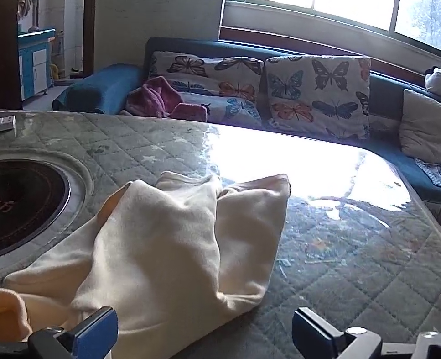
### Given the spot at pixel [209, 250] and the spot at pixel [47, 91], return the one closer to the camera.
I'd say the spot at pixel [209, 250].

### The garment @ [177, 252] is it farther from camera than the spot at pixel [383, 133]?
no

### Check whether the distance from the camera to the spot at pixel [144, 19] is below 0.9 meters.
no

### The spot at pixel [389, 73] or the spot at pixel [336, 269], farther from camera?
The spot at pixel [389, 73], it's more distant.

